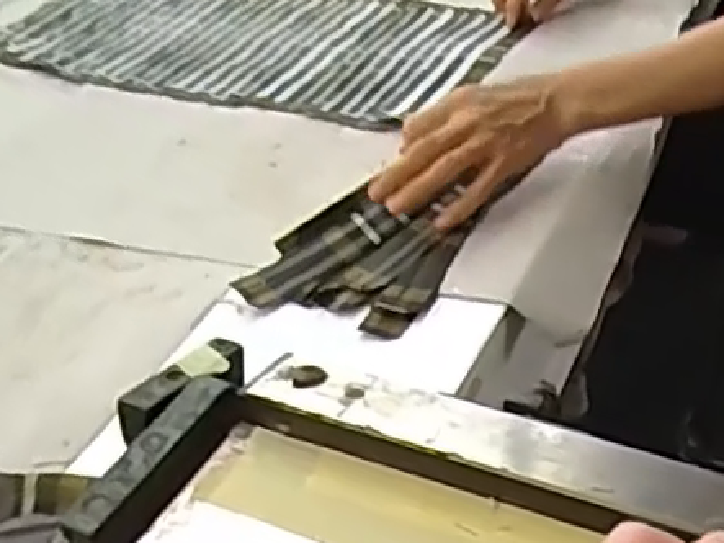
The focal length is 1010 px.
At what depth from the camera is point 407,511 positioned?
36.3cm

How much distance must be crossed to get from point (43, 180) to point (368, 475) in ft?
1.862

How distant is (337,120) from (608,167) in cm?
25.9

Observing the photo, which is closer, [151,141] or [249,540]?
[249,540]

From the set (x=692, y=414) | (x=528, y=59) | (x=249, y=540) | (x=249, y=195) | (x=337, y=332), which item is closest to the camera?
(x=249, y=540)

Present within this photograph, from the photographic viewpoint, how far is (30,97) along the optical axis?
985mm

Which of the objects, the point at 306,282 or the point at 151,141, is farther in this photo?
the point at 151,141

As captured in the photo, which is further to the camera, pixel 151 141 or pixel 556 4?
pixel 556 4

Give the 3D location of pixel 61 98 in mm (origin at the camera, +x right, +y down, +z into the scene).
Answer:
(-284, -164, 971)

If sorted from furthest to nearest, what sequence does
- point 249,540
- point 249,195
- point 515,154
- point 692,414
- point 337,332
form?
point 692,414
point 249,195
point 515,154
point 337,332
point 249,540

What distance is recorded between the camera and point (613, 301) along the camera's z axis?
1.443 m

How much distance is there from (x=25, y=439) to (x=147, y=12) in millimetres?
668

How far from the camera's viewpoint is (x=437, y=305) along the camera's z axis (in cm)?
63.9

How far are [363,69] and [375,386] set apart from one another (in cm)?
60.1

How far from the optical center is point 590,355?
153.3cm

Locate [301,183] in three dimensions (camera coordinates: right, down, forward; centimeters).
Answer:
(-4.9, -7.2, 82.9)

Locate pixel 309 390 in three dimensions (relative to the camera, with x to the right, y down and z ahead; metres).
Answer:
(-0.020, 0.046, 0.398)

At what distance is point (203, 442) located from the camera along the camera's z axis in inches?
15.39

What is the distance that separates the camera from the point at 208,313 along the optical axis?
67.5 centimetres

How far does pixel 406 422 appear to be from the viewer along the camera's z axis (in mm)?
375

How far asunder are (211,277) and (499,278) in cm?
20.6

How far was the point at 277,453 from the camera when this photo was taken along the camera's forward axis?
0.390 m

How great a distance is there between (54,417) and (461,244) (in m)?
0.283
